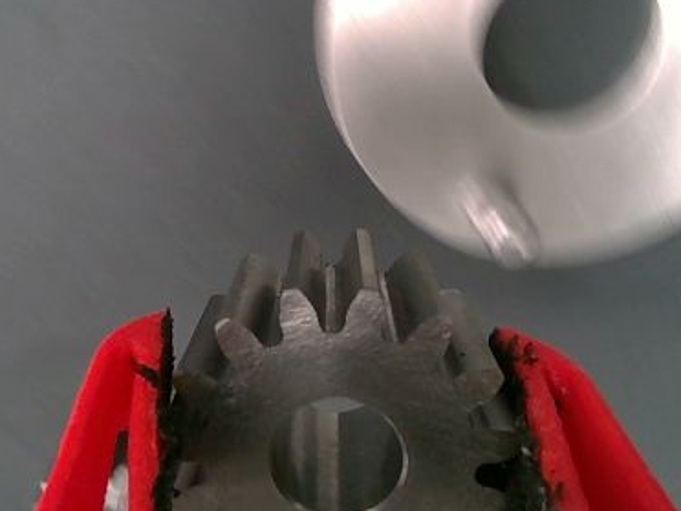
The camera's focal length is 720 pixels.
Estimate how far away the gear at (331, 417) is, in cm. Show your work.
Actual span ≈ 3.7 cm
Edges: (185, 417), (509, 417)
Span in the image = 509 - 185 = 324 px
Depth = focal length · actual span / span in the image = 720 · 3.7 / 324 = 8.2 cm
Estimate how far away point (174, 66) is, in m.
0.217
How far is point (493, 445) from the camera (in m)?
0.079
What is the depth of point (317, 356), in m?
0.079
